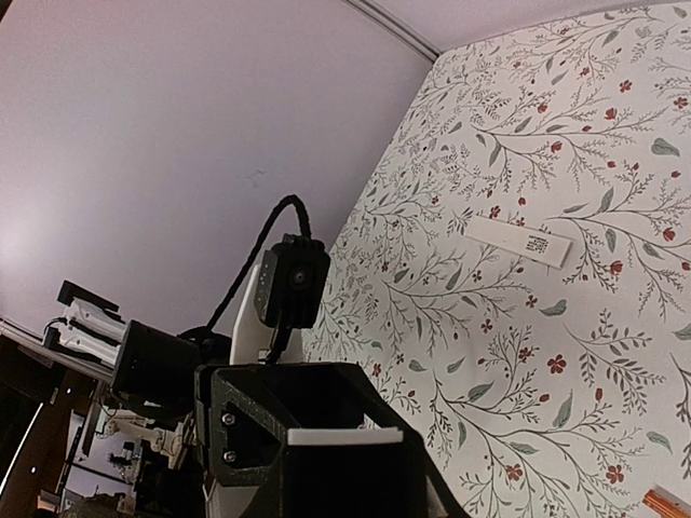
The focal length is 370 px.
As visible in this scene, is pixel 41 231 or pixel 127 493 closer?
pixel 41 231

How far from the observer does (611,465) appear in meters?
0.182

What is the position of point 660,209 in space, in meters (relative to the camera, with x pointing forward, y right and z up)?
(0.221, 0.252, 0.038)

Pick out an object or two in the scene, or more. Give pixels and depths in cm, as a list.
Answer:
- dark label (537,245): 32.4 cm

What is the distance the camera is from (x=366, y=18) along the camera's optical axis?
705 mm

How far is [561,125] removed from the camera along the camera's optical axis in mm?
349

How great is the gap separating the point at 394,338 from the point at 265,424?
0.335 m

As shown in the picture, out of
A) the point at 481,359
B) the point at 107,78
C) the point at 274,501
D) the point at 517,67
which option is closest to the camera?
the point at 274,501

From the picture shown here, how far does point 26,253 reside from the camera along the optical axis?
0.602 m

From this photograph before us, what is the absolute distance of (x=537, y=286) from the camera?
0.310 m

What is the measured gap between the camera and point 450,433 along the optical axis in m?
0.323

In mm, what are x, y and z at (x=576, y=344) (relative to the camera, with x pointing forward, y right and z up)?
(253, 184, -71)

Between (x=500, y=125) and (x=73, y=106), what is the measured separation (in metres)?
0.783

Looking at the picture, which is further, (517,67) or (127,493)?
(127,493)

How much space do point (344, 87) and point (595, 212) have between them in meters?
0.603

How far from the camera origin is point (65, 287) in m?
0.362

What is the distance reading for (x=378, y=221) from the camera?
2.114 ft
